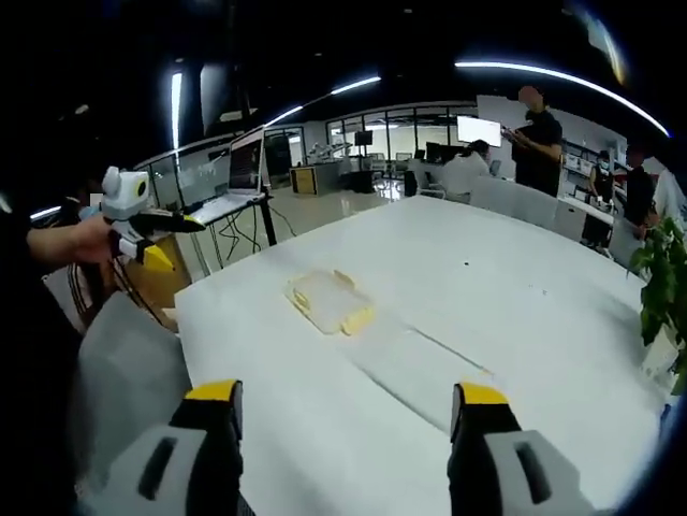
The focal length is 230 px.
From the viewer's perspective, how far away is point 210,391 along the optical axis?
0.082 metres

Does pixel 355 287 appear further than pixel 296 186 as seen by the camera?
No

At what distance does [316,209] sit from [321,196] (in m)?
1.058

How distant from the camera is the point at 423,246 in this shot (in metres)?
0.583

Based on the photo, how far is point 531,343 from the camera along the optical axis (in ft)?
0.855

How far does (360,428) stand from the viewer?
0.212 m

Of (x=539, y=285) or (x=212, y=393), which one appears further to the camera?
(x=539, y=285)

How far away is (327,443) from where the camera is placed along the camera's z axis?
7.79 inches

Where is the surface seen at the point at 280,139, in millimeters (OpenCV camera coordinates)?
(-1744, -3726, 5132)

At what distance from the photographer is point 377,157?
520.8 cm

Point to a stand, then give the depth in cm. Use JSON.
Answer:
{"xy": [215, 205], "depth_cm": 72.0}

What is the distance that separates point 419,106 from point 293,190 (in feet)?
13.163

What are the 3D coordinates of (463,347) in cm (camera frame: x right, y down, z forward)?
(17.5, 10.6, 29.0)

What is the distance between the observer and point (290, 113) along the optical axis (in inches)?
187.59

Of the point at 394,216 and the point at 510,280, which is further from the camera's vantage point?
the point at 394,216

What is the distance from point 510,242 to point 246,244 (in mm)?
2847

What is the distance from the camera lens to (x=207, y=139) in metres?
4.190

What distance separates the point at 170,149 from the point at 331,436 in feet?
21.567
